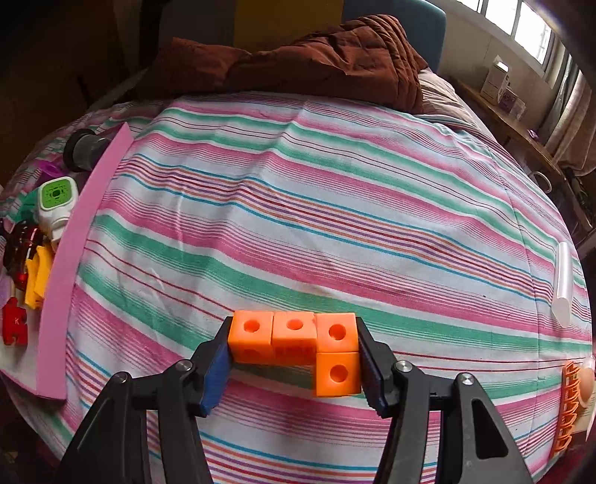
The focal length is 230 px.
the orange cube block near (298, 341) depth:
96 mm
estimated depth of the spot at pixel (482, 242):
171 mm
the orange cube block near (298, 341) → the spot at pixel (482, 242) length:
210 mm
distance from camera to the spot at pixel (240, 319):
107 mm
deeper object, the spot at pixel (330, 260) vs the spot at pixel (187, 325):
The spot at pixel (330, 260)
measured depth of the spot at pixel (330, 443):
96 mm
the spot at pixel (462, 336) depth estimate:
129 mm
depth reading for the spot at pixel (291, 292):
140 mm
